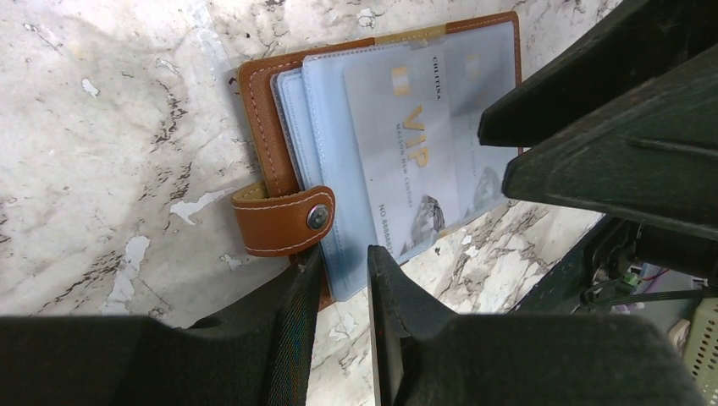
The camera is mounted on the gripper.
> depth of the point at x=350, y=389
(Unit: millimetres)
~191 millimetres.
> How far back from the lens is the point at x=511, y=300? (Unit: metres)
~0.270 metres.
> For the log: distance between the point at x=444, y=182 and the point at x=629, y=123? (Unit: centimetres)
~8.5 centimetres.
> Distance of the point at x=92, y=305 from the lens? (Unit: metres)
~0.114 metres.
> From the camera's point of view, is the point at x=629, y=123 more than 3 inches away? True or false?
True.
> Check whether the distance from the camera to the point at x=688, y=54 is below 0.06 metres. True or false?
False.
